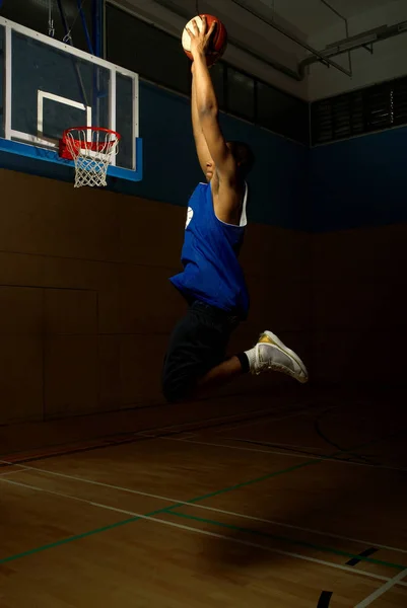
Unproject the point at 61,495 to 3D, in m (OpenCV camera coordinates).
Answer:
(-0.91, 1.23, 3.90)

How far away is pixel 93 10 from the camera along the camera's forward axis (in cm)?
718

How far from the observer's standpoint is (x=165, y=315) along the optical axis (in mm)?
8094

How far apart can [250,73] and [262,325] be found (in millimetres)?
3937

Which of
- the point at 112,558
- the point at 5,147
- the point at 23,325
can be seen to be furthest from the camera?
the point at 23,325

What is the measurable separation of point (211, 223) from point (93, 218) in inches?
179

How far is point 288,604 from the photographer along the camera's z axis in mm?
2352

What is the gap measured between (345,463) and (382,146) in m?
6.45

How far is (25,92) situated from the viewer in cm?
496

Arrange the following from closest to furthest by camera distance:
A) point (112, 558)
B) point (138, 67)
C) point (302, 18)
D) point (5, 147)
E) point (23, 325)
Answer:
1. point (112, 558)
2. point (5, 147)
3. point (23, 325)
4. point (138, 67)
5. point (302, 18)

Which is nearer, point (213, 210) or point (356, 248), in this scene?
point (213, 210)

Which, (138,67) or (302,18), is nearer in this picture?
(138,67)

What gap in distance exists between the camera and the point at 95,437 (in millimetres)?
5863

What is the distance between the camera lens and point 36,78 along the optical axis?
502 cm

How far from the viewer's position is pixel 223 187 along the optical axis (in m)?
2.96

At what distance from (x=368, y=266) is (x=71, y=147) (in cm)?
600

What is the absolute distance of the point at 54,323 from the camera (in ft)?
22.5

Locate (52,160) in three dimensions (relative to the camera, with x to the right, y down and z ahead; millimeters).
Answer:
(-1278, -1214, 5129)

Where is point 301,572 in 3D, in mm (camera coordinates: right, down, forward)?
(435, 1187, 2684)

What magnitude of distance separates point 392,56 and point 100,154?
6236 millimetres

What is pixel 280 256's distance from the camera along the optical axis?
988 centimetres

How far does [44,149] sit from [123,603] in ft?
12.4

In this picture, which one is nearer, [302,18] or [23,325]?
[23,325]
